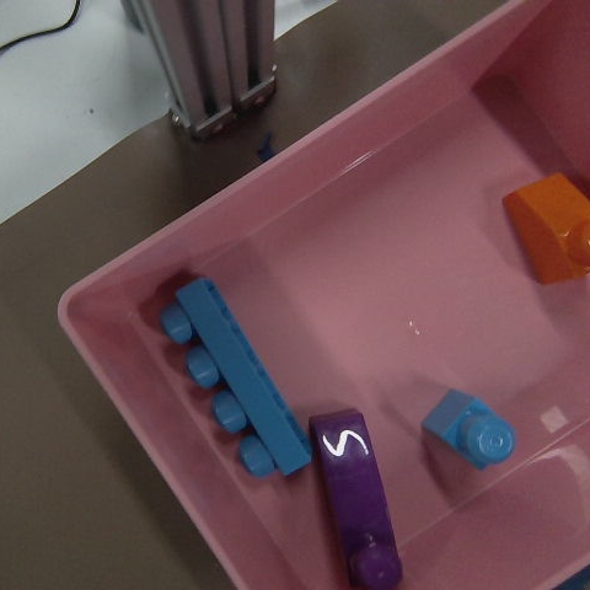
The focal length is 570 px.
Exchanging the tiny blue brick at (462, 420) with the purple brick at (342, 441), does the tiny blue brick at (462, 420) travel toward the image's left or right side?
left
If sunlight bounced off a mirror at the tiny blue brick at (462, 420) and landed on the purple brick at (342, 441), which way in the frame would the reflected light travel, right or left?
left
